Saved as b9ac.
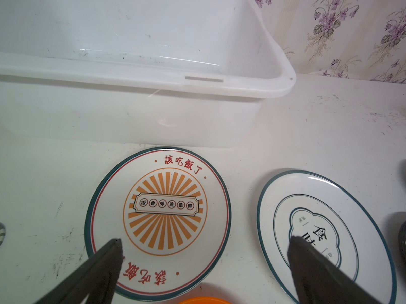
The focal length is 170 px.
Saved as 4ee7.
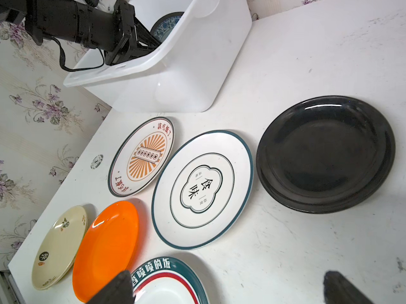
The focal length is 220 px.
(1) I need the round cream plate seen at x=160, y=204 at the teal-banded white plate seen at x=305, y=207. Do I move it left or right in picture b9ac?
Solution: Right.
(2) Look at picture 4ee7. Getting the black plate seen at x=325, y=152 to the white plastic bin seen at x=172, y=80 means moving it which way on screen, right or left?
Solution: Left.
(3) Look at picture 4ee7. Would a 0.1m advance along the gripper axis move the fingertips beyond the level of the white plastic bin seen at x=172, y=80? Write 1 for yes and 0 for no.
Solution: 0
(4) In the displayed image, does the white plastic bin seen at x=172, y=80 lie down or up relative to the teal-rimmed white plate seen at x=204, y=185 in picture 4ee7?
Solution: Up.
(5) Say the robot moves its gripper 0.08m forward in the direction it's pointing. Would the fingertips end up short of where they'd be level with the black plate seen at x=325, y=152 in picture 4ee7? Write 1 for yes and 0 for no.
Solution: 1
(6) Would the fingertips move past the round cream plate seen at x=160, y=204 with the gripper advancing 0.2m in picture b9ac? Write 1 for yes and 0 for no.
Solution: 1
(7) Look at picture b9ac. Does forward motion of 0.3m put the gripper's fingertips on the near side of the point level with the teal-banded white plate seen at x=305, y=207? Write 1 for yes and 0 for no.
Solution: 0
